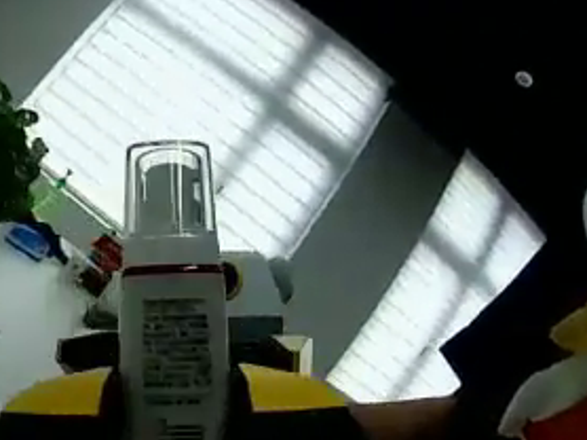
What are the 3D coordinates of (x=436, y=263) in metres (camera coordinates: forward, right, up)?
(2.927, 0.985, -0.303)

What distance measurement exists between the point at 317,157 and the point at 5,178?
208.9 cm

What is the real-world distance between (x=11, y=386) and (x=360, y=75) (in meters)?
2.760

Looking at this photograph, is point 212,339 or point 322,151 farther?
point 322,151

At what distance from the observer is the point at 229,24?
2586mm

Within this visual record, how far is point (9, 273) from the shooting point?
868 millimetres

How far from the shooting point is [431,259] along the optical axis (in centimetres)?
291.5

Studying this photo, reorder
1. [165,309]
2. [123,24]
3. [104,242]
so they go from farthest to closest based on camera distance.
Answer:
[123,24] > [104,242] > [165,309]

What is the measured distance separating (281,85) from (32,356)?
7.655 ft

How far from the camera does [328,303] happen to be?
8.642ft

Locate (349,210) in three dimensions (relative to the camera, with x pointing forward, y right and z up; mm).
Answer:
(2710, 344, 52)

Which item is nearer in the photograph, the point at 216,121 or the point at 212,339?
the point at 212,339

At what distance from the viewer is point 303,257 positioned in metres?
2.596

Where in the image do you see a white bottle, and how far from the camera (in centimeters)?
(169, 371), 10.4 centimeters

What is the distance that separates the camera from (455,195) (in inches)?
117.87

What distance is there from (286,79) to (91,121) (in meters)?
1.215

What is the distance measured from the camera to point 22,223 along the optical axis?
1163 millimetres

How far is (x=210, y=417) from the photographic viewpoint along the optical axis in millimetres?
104
